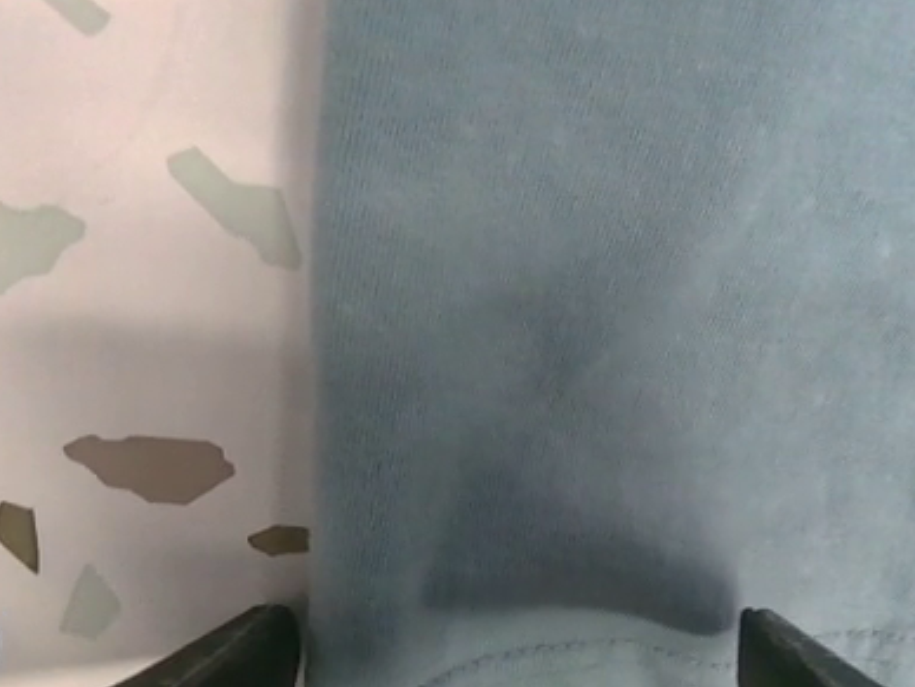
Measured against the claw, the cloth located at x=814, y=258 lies right.
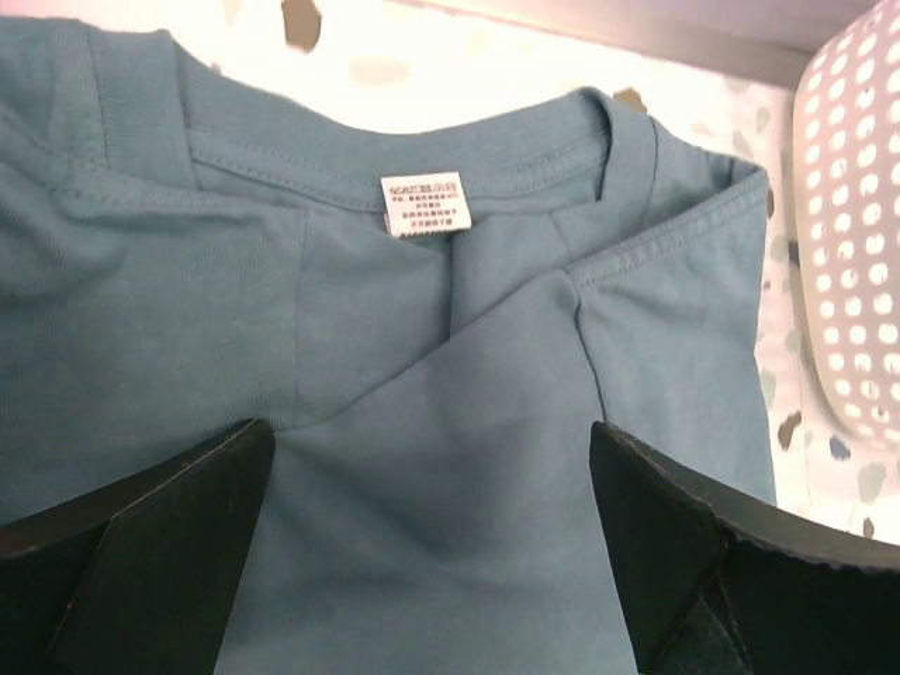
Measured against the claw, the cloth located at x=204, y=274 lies left.
